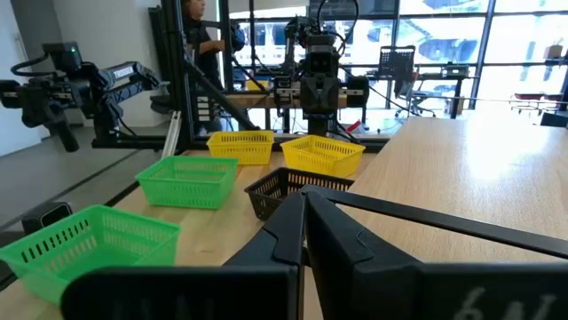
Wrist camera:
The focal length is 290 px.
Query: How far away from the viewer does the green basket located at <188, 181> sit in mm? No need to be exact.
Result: Approximately 463 mm.
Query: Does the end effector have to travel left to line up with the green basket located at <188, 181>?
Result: Yes.
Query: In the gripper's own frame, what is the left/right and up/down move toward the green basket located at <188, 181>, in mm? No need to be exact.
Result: Left 160 mm and down 139 mm.
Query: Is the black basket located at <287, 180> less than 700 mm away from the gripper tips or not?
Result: Yes.
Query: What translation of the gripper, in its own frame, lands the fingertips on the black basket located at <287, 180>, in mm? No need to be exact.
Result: Left 3 mm, down 159 mm and forward 373 mm.
